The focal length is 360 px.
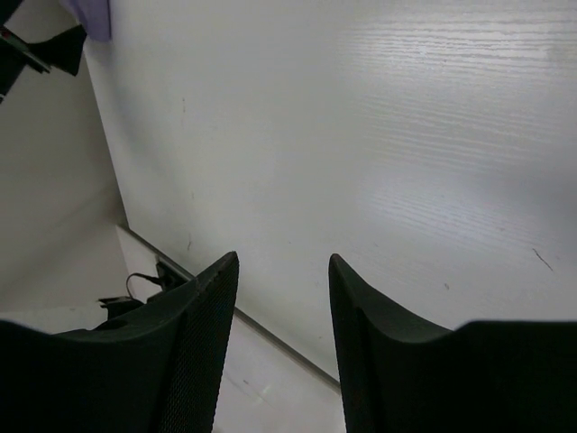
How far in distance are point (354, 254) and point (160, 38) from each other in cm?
35.9

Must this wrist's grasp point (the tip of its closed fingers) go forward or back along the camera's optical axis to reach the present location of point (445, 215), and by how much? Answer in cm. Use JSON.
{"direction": "forward", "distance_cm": 11.0}

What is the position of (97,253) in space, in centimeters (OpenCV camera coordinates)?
(-46.0, 9.0, 81.2)

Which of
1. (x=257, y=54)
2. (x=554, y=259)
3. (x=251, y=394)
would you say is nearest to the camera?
(x=554, y=259)

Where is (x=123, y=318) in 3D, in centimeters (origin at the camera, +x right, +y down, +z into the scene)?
(-4.0, 2.5, 8.2)

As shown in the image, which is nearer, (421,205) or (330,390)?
(421,205)

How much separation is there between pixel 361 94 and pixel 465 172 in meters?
0.096

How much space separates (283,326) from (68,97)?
0.603m

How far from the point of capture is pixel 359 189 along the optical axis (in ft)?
1.003

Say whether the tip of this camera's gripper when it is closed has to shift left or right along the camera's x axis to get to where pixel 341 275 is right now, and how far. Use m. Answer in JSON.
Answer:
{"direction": "right", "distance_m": 0.020}

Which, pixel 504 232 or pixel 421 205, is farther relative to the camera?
pixel 421 205

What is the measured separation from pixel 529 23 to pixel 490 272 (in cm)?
15.7

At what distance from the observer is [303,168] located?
13.51 inches

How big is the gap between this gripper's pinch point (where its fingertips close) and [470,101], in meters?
0.162

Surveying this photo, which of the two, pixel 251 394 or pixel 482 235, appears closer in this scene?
pixel 482 235

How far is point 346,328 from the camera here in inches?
3.68

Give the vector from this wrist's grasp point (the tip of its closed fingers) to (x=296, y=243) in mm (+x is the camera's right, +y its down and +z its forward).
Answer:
(5, 13, 242)

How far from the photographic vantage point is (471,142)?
0.750ft

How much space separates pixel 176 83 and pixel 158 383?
0.452 metres

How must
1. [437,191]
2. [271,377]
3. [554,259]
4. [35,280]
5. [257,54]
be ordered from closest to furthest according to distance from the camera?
1. [554,259]
2. [437,191]
3. [257,54]
4. [271,377]
5. [35,280]

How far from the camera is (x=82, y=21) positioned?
51.4 cm

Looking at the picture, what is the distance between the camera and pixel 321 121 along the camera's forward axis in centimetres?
30.7

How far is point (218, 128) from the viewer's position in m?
0.418

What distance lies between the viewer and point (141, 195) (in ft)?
2.201

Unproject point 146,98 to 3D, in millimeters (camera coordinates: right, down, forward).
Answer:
(-223, -171, 521)

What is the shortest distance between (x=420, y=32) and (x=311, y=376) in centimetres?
40.2

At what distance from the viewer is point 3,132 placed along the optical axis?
0.623m
